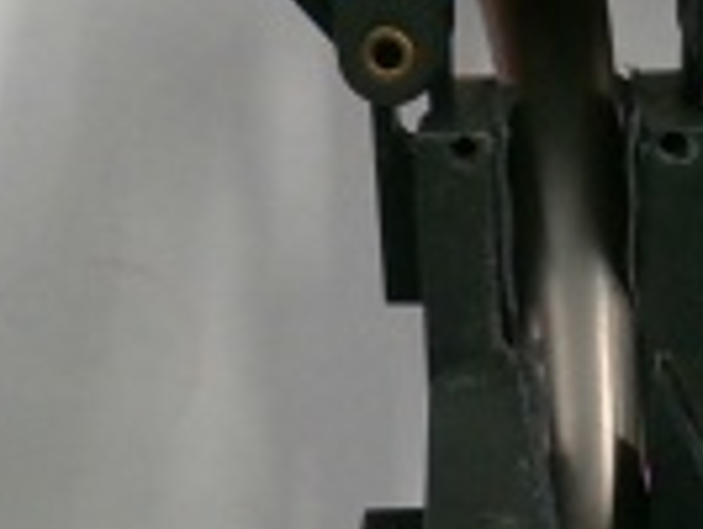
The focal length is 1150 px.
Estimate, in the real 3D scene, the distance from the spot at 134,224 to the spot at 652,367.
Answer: 13.0 cm.
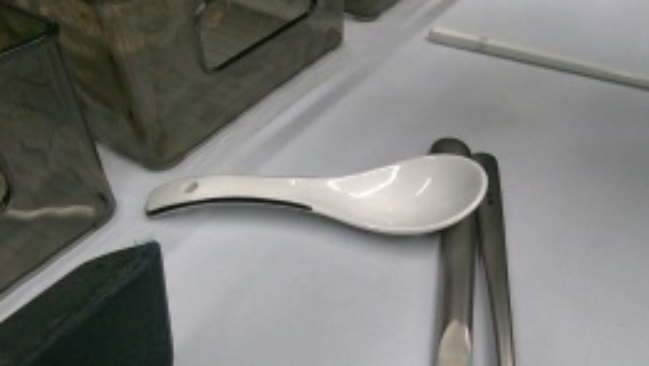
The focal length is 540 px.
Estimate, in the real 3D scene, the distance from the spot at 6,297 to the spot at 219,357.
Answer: 8.0 cm.
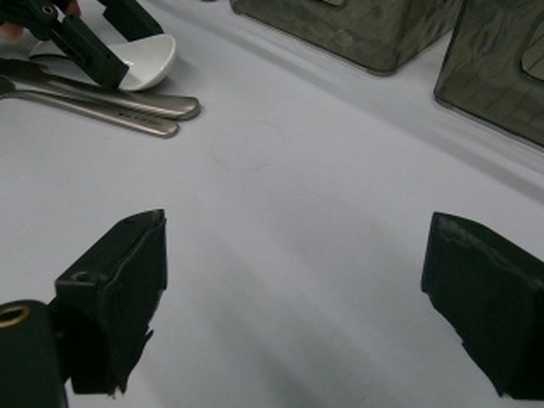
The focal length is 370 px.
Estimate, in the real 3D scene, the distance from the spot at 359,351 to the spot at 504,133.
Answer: 13.5 cm.
